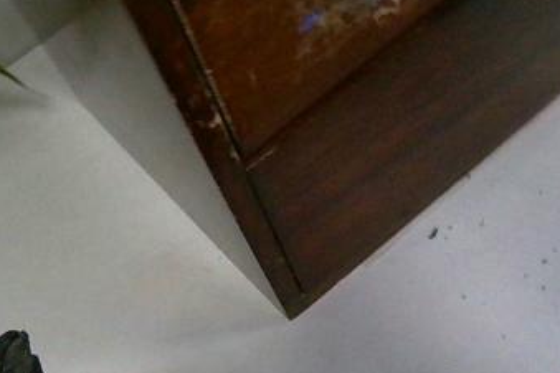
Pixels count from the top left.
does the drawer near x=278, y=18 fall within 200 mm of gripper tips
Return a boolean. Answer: true
